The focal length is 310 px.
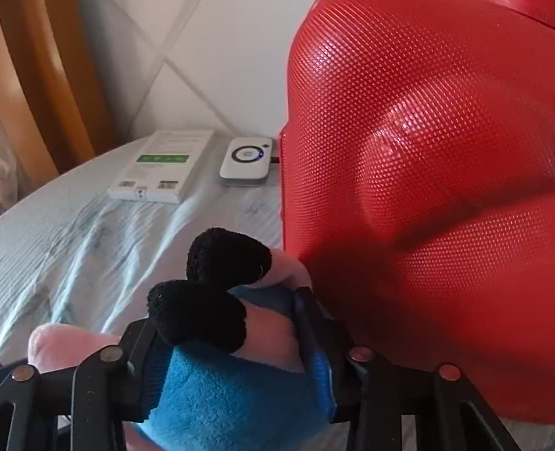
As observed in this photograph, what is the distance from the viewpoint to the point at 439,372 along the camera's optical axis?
0.240ft

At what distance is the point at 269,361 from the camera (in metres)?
0.089

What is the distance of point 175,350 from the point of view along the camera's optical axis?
95 mm

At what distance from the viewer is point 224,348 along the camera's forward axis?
0.259 feet

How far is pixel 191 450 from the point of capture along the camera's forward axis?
0.297 feet

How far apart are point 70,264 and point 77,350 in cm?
19.0

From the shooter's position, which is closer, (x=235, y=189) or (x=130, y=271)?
(x=130, y=271)

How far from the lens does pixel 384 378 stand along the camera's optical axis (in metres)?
0.072

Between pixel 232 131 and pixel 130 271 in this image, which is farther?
pixel 232 131

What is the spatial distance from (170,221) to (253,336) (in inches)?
10.13

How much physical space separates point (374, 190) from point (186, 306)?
0.197 ft

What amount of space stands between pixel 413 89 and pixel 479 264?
0.053 m

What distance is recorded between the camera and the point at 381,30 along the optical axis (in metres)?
0.065

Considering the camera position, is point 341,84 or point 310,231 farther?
point 310,231

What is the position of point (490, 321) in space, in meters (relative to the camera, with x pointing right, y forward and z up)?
(0.073, 0.083, -0.032)

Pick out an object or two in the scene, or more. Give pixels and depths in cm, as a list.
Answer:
- red case [468,183]: 6.8 cm

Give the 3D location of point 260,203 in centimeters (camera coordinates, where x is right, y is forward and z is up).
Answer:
(-1.8, 34.0, 2.4)

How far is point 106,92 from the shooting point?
499mm
